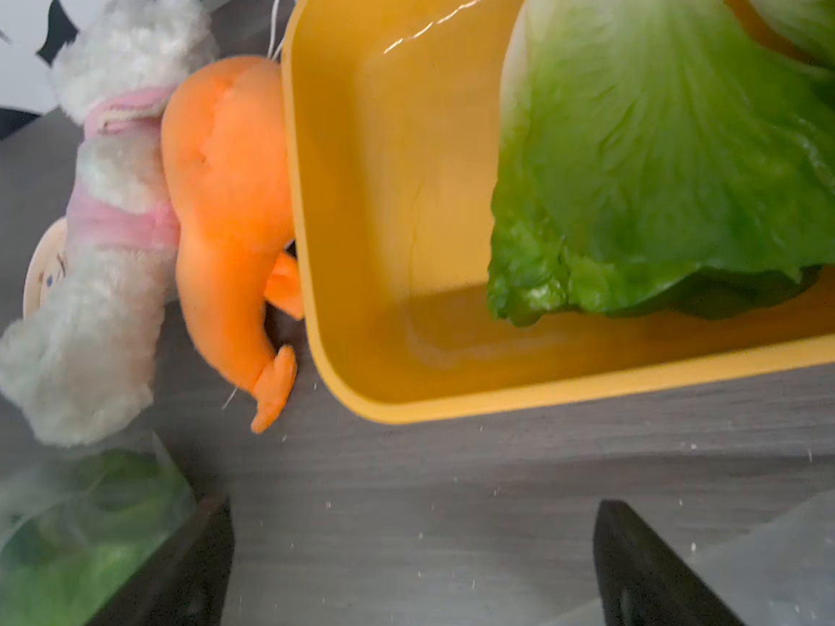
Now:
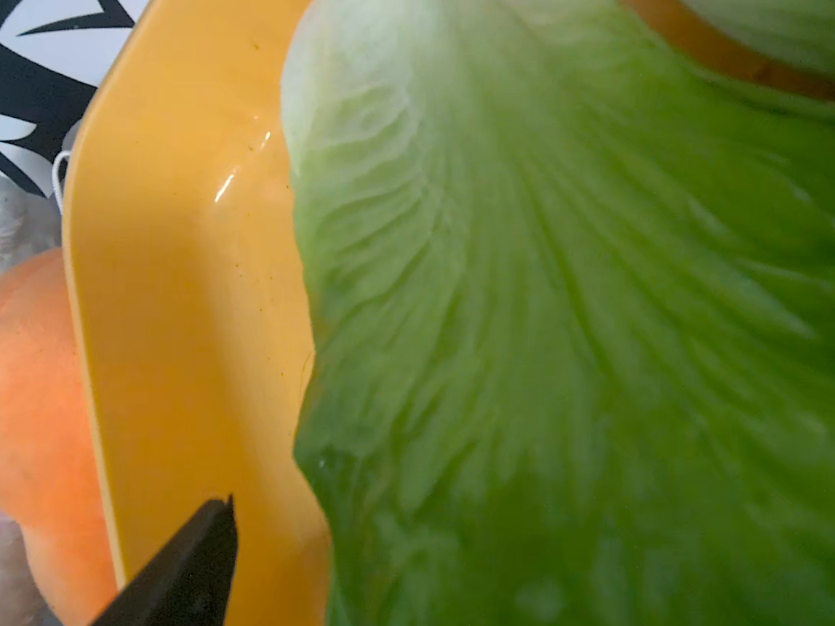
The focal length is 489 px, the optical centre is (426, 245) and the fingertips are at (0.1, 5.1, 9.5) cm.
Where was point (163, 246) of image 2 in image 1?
[335, 78]
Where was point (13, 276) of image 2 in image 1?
[232, 64]
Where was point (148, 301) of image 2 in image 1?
[324, 110]
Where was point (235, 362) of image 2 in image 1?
[366, 174]
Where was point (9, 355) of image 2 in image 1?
[240, 110]
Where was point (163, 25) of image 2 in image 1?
out of view
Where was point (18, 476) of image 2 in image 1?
[225, 193]
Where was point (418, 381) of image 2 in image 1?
[610, 132]
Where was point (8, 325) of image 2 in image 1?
[241, 90]
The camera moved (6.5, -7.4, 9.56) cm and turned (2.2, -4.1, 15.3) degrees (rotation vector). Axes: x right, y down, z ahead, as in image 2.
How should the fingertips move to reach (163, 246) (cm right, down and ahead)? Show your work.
In image 1: (335, 78)
Lens distortion: small
With the camera's turn undone = (335, 78) rotated by (-2.2, 4.1, -15.3) degrees = (334, 125)
Disparity in x = 334 - 163 = 171 px
Pixels from centre = 334 - 426 = -92 px
Depth = (focal length · move right - pixels from centre · move ahead) / disparity = (489 · 6.5 - (-92) · 9.56) / 171 = (3178.5 - (-879.52)) / 171 = 4058.02 / 171 = 23.7 cm
Right of the camera = (x - centre x) · depth / focal length = (163 - 426) · 23.7 / 489 = -12.7 cm
Down from the camera = (y - centre y) · depth / focal length = (246 - 245) · 23.7 / 489 = 0.0 cm
Offset = (right, down, depth) - fingertips = (-12.7, 0.0, 23.7) - (0.1, 5.1, 9.5) = (-12.8, -5.1, 14.2) cm
Between the fingers? no
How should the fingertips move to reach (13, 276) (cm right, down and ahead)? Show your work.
In image 1: (232, 64)
Lens distortion: small
With the camera's turn undone = (232, 64) rotated by (-2.2, 4.1, -15.3) degrees = (237, 140)
Disparity in x = 237 - 13 = 224 px
Pixels from centre = 237 - 426 = -189 px
Depth = (focal length · move right - pixels from centre · move ahead) / disparity = (489 · 6.5 - (-189) · 9.56) / 224 = (3178.5 - (-1806.84)) / 224 = 4985.34 / 224 = 22.3 cm
Right of the camera = (x - centre x) · depth / focal length = (13 - 426) · 22.3 / 489 = -18.8 cm
Down from the camera = (y - centre y) · depth / focal length = (276 - 245) · 22.3 / 489 = 1.4 cm
Offset = (right, down, depth) - fingertips = (-18.8, 1.4, 22.3) - (0.1, 5.1, 9.5) = (-18.9, -3.7, 12.8) cm
Between the fingers? no
